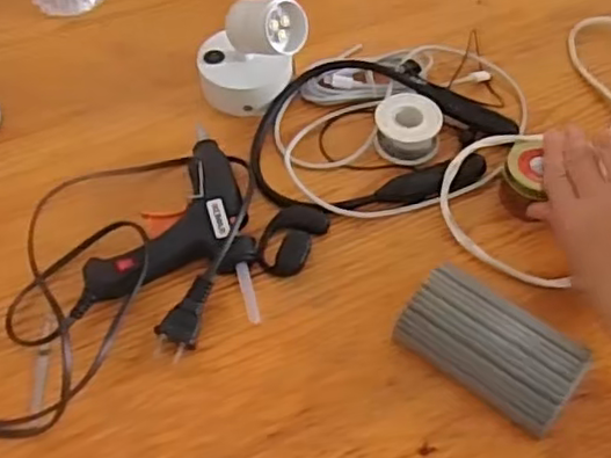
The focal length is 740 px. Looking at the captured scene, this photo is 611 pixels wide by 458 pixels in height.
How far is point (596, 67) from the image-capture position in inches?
24.04

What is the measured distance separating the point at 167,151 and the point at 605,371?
348 millimetres

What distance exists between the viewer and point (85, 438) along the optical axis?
45.0 cm

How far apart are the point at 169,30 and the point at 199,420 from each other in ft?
1.17

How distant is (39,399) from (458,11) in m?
0.47

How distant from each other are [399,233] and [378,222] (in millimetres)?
17

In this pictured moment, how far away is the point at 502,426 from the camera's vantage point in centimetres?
43.7

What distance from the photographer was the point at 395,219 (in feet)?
1.74

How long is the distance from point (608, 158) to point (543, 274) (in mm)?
92

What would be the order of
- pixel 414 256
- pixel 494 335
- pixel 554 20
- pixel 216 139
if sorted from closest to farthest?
pixel 494 335, pixel 414 256, pixel 216 139, pixel 554 20

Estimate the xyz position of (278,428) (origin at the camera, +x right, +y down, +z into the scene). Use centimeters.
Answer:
(-1.3, 11.5, 45.0)

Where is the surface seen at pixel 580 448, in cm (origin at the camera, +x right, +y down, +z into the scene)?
(16.1, 12.7, 42.7)

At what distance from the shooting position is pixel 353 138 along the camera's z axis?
1.881 ft

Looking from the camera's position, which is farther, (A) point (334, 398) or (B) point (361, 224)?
(B) point (361, 224)

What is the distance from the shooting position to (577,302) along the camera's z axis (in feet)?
1.56

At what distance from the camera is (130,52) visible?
2.101ft

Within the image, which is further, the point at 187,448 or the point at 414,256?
the point at 414,256

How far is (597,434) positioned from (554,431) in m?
0.03

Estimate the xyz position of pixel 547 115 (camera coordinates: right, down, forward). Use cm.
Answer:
(20.1, -9.4, 58.8)

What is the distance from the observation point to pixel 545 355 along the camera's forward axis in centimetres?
42.7

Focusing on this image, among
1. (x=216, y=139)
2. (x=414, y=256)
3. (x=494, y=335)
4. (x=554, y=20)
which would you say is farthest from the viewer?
(x=554, y=20)

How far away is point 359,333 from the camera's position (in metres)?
0.48
